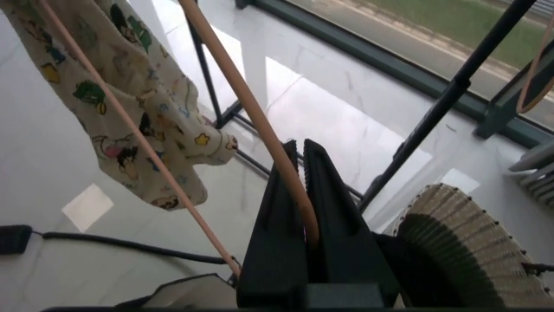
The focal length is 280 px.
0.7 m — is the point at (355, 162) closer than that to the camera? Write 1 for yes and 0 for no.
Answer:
0
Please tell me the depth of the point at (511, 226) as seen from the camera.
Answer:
Approximately 1.07 m.
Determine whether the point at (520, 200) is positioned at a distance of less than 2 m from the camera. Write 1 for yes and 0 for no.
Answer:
1
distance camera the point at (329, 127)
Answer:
About 1.28 m.
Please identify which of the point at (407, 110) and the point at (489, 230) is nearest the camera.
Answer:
I'd say the point at (489, 230).
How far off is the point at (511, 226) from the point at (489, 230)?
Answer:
Straight line: 0.55 m.
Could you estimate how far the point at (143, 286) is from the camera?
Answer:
That's 0.98 m.
